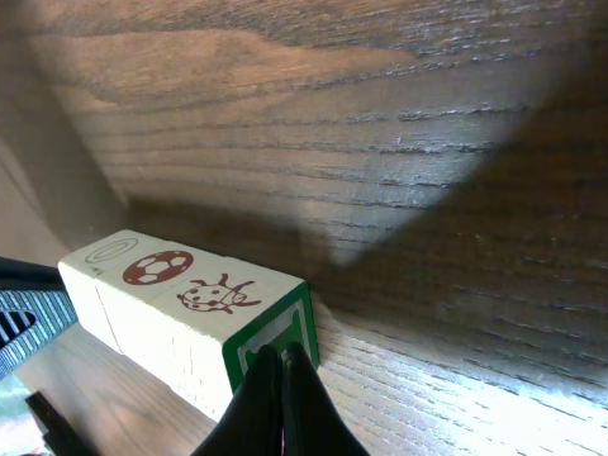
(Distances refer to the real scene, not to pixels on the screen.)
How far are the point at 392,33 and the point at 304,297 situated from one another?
6.3 cm

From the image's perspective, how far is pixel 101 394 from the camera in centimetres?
31.0

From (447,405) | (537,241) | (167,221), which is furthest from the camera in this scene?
(167,221)

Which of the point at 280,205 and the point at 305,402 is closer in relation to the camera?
the point at 305,402

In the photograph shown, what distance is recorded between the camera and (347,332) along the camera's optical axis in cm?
10.2

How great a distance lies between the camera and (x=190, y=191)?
0.121m

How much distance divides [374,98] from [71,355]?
1.158 feet

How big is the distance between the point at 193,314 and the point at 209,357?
1.1 cm

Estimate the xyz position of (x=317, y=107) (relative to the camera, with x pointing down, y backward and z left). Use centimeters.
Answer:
(-2.4, -8.2, -0.2)

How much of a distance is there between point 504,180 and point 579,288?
2.0 cm

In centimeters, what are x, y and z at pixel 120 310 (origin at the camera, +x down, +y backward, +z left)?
(2.4, -11.3, 5.2)

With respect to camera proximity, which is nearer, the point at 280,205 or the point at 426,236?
the point at 426,236

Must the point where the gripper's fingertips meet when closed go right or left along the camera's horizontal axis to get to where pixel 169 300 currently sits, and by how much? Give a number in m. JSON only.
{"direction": "left", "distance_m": 0.027}

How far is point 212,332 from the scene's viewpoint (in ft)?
0.287

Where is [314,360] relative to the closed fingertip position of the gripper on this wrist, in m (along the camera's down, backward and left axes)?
(0.001, -0.016, -0.010)

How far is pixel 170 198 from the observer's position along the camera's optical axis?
0.427 ft

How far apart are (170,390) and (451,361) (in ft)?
0.530

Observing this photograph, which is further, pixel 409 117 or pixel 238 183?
pixel 238 183

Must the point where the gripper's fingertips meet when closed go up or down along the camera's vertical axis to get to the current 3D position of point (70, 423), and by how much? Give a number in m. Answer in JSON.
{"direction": "down", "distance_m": 0.213}

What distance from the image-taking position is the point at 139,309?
0.342ft

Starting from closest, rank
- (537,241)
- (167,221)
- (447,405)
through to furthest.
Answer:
(537,241), (447,405), (167,221)

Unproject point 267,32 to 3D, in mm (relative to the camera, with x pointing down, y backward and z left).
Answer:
(-39, -82, 7)

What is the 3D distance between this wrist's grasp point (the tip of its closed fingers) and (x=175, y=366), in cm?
2.6

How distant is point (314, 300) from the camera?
105 millimetres

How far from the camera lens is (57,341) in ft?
1.117

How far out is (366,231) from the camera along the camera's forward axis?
86mm

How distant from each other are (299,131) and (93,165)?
0.360 feet
